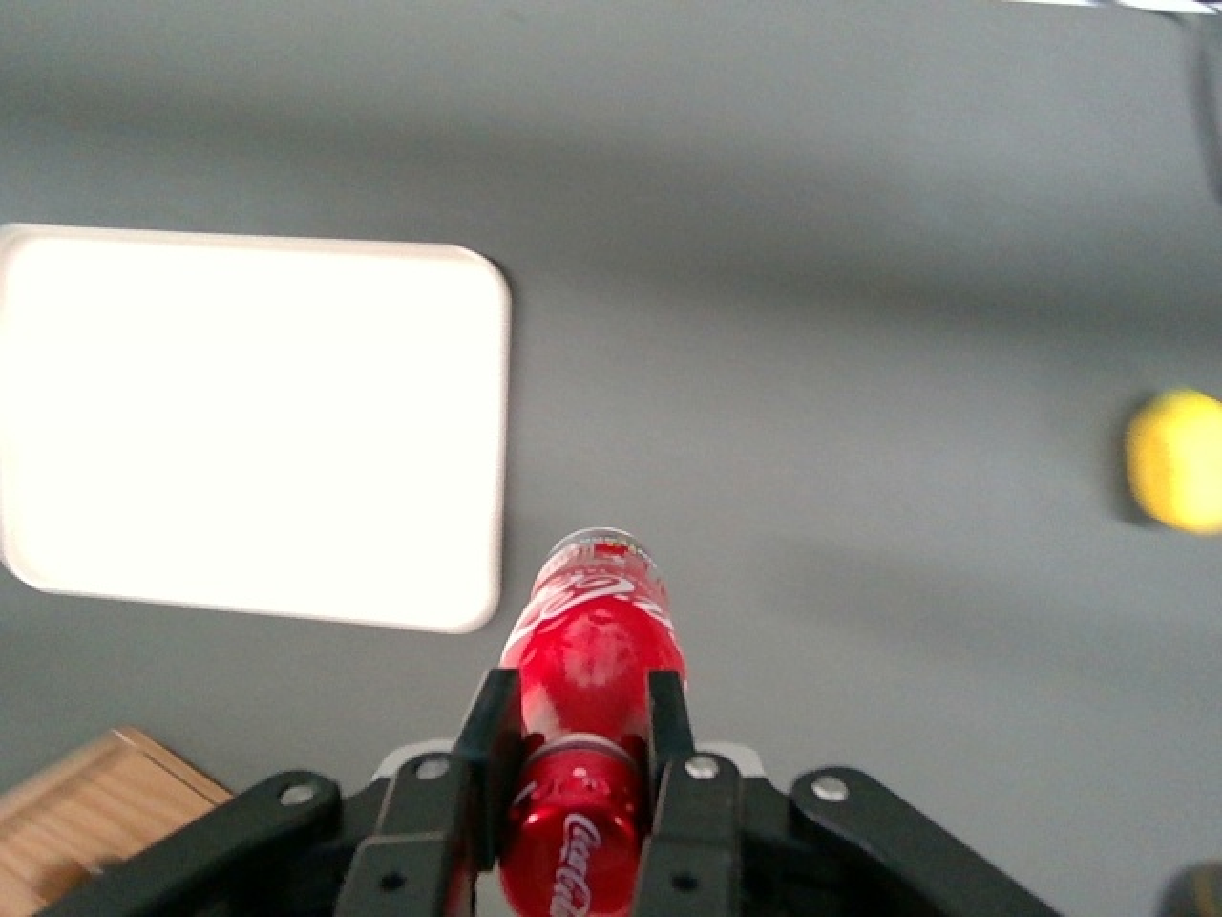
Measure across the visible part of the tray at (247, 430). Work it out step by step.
True size ≈ 26.8 cm
Opposite edges: (240, 611), (258, 237)
Size in pixels = √((258 − 240)² + (611 − 237)²) = 374 px
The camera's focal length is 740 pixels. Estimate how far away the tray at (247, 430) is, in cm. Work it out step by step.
Distance = focal length × true size ÷ size in pixels = 740 × 26.8 ÷ 374 = 53.0 cm
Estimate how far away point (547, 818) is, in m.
0.115
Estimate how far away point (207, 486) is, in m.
0.526
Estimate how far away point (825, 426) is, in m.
0.488
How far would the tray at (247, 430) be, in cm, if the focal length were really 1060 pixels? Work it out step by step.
Distance = focal length × true size ÷ size in pixels = 1060 × 26.8 ÷ 374 = 76.0 cm
